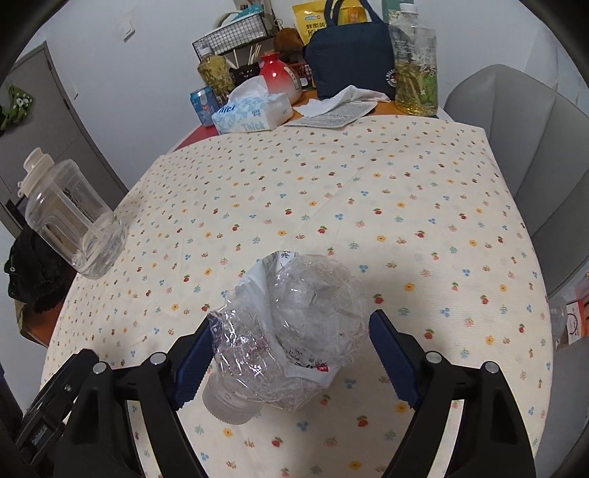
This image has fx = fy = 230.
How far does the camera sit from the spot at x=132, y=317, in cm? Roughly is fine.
20 cm

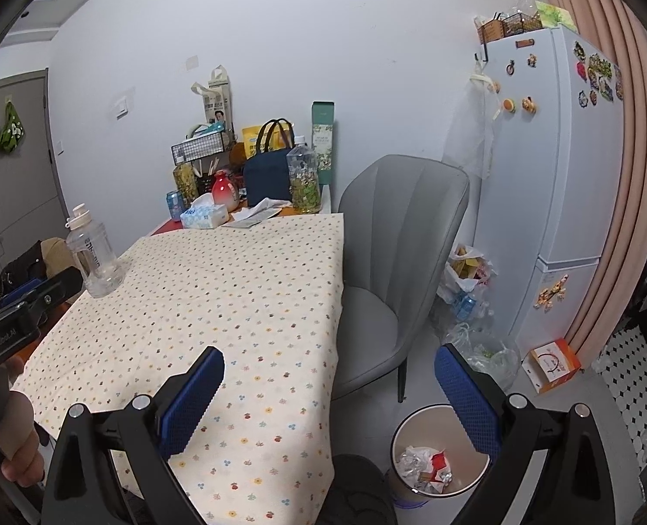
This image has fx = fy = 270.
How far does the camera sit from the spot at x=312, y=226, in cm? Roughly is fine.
70 cm

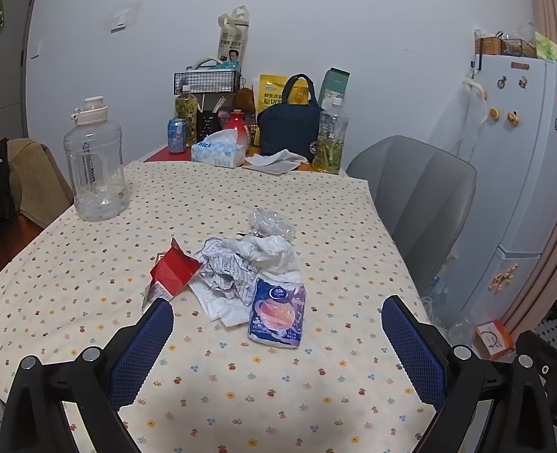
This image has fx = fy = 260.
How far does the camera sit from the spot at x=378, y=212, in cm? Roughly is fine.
87 cm

